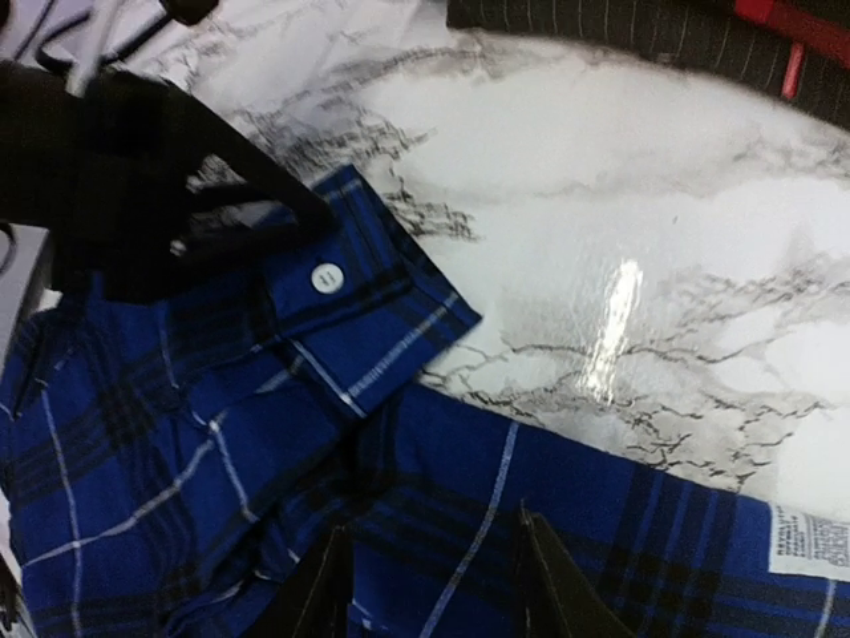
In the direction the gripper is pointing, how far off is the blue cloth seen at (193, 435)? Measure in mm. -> 71 mm
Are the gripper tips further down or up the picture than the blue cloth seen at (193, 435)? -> down
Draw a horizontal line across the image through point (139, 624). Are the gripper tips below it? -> no
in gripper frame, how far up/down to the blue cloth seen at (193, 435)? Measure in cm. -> down by 3.2 cm
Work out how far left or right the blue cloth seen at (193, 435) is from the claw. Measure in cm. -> left by 9.3 cm
